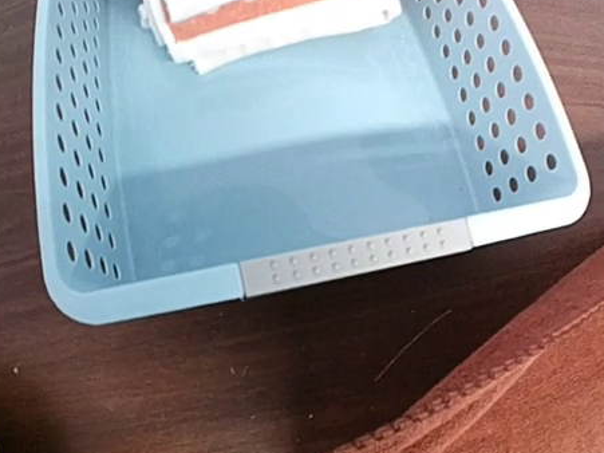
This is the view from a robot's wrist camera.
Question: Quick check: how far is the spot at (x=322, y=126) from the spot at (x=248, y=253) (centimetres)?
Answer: 8.1 centimetres

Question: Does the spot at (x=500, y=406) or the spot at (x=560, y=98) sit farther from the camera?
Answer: The spot at (x=560, y=98)

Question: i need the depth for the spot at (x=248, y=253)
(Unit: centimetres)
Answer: 22.5 centimetres

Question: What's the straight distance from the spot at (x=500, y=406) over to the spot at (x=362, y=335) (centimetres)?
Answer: 8.9 centimetres

